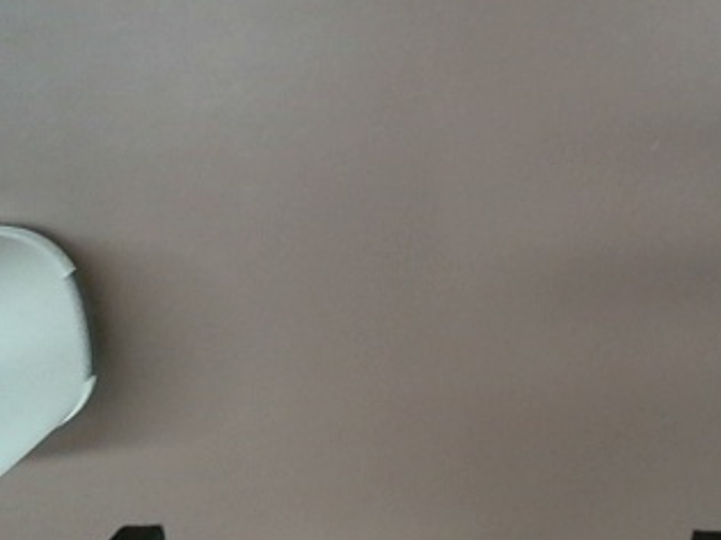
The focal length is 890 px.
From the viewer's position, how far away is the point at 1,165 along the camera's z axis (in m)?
0.590

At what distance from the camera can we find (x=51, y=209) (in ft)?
1.949

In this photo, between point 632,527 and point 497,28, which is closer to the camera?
point 497,28

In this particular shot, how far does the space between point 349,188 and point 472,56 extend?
115mm

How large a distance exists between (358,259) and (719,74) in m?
0.260

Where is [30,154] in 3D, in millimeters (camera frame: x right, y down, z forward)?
(-205, -73, 587)

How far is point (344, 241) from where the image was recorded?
1.908 ft

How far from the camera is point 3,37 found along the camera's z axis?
1.876 feet

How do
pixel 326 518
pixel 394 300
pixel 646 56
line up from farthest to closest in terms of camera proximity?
1. pixel 326 518
2. pixel 394 300
3. pixel 646 56

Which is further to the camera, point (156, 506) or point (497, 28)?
point (156, 506)

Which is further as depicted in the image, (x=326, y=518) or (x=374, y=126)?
(x=326, y=518)

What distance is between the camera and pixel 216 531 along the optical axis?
63.6 centimetres

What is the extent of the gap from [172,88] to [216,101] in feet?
0.091

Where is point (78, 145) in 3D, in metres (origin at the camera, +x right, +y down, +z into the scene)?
(-0.174, -0.079, 0.583)

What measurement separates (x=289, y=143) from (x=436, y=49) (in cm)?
11.0

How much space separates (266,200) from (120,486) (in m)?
0.224

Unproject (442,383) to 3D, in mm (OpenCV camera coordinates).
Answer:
(56, 76, 597)

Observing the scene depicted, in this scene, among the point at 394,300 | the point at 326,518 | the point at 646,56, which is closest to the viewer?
the point at 646,56

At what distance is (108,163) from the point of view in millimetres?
584

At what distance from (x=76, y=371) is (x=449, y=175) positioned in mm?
264

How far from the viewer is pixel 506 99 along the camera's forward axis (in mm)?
551

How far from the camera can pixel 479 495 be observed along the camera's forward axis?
61.3 centimetres

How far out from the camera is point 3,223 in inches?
23.59
